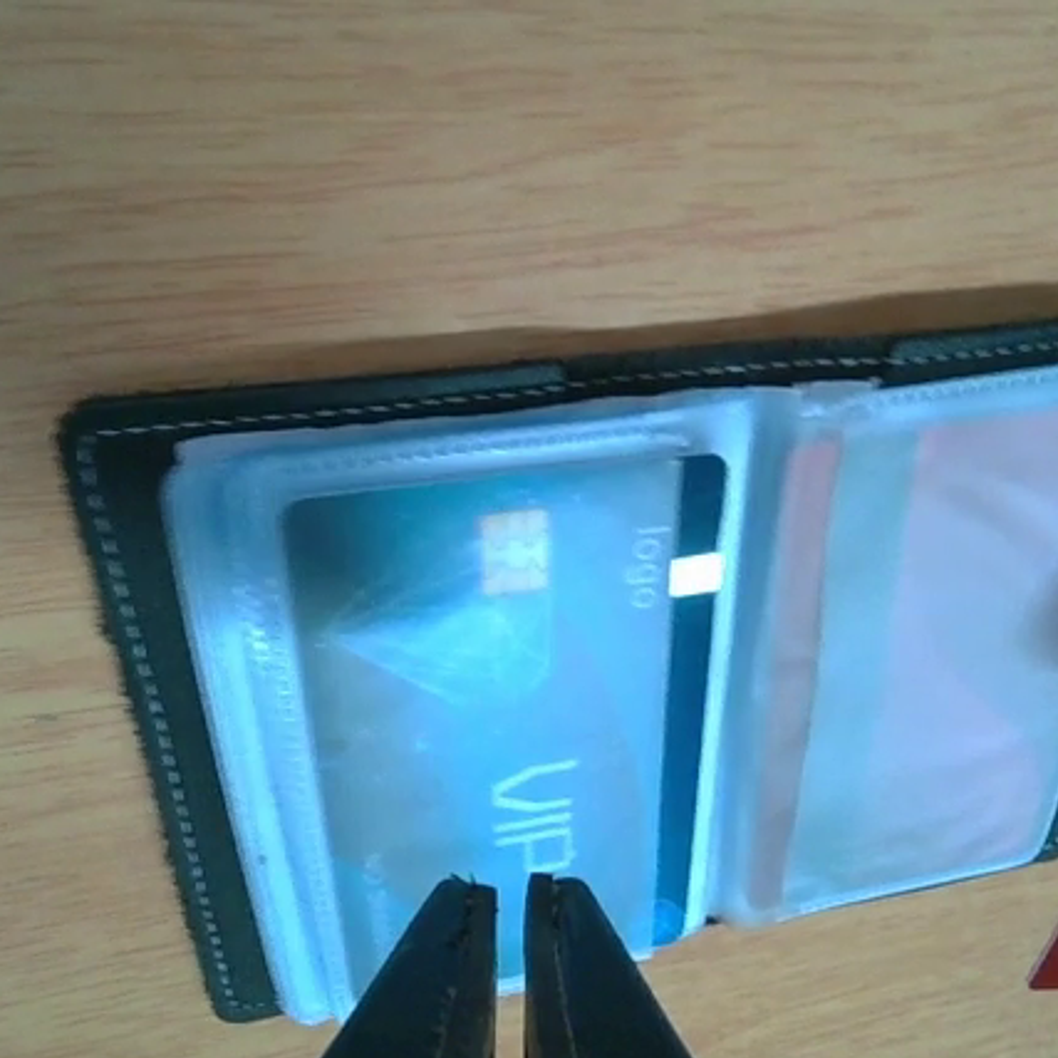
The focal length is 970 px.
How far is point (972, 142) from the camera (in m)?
0.117
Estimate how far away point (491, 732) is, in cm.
12.9
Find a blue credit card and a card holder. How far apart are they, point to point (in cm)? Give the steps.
Blue credit card: at (481, 620), depth ~ 12.0 cm
Card holder: at (796, 620), depth ~ 13.3 cm
Gap in the image plane ~ 4.3 cm
Depth gap = 13.3 - 12.0 = 1.3 cm
Total distance = sqrt(gap in the image plane**2 + depth gap**2) = sqrt(4.3**2 + 1.3**2) = 4.5 cm
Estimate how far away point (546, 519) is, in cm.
11.6
